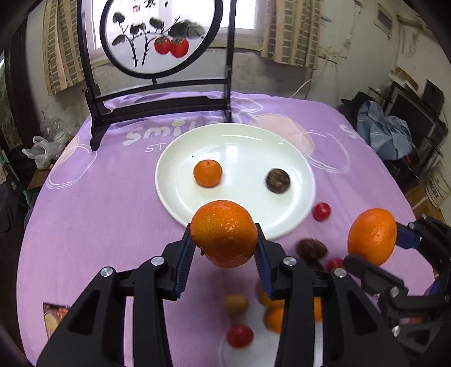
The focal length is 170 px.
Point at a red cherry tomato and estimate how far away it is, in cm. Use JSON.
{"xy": [321, 211], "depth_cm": 23.5}
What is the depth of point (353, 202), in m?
0.264
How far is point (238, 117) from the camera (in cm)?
42.7
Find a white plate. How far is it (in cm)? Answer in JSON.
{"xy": [246, 152], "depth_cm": 32.8}
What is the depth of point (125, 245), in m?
0.204
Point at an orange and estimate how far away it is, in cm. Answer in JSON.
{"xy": [223, 227], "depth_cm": 9.0}
